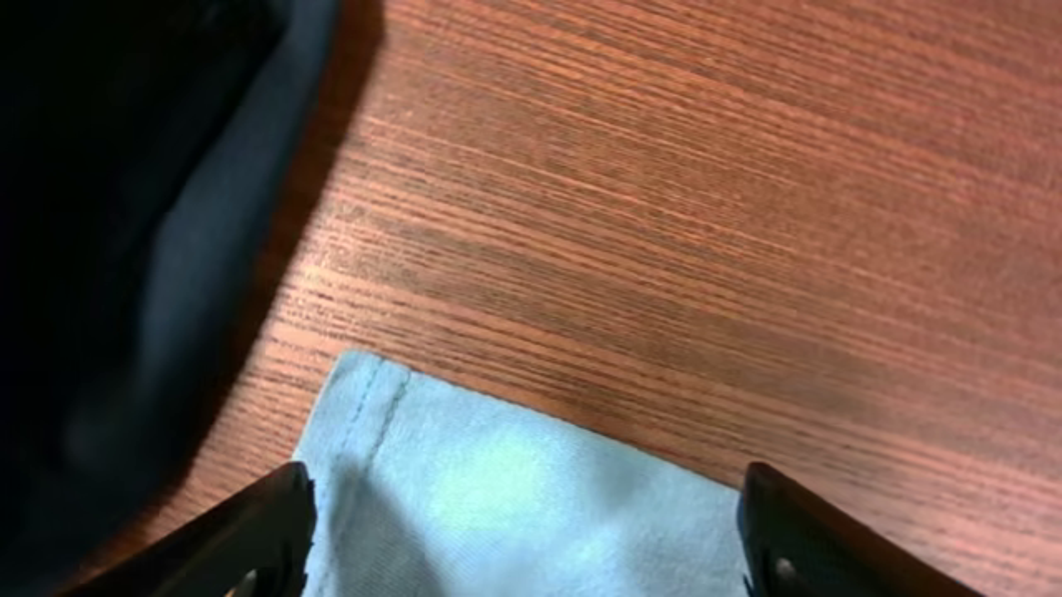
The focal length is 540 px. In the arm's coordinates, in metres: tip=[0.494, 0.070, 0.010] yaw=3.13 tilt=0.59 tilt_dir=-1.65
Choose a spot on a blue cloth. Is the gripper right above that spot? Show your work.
Blue cloth: at (485, 499)
Where the gripper would land: (522, 468)
Gap right in the picture ≈ -0.008 m
Gap up in the picture ≈ -0.006 m
Picture right, in the arm's axes = (cos(yaw), sin(yaw)) = (cos(3.13), sin(3.13)) = (-1.000, 0.012)
Picture up, in the arm's axes = (-sin(yaw), cos(yaw)) = (-0.012, -1.000)
Move = gap right · picture right + gap up · picture up = -0.008 · (-1.000, 0.012) + (-0.006) · (-0.012, -1.000) = (0.008, 0.006) m
New position = tip + move = (0.494, 0.070) + (0.008, 0.006) = (0.502, 0.076) m
Length of the move = √(0.008² + 0.006²) = 0.010 m
Lined up (within 0.02 m)? 0.010 < 0.02, so yes
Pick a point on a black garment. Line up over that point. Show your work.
Black garment: at (156, 92)
Where the gripper would land: (522, 468)
Gap right in the picture ≈ -0.068 m
Gap up in the picture ≈ 0.071 m
Picture right, in the arm's axes = (cos(yaw), sin(yaw)) = (cos(3.13), sin(3.13)) = (-1.000, 0.012)
Picture up, in the arm's axes = (-sin(yaw), cos(yaw)) = (-0.012, -1.000)
Move = gap right · picture right + gap up · picture up = -0.068 · (-1.000, 0.012) + 0.071 · (-0.012, -1.000) = (0.067, -0.072) m
New position = tip + move = (0.494, 0.070) + (0.067, -0.072) = (0.561, -0.002) m
Length of the move = √(0.067² + (-0.072)²) = 0.098 m
Already lined up (within 0.02 m)? 0.098 ≥ 0.02, so no
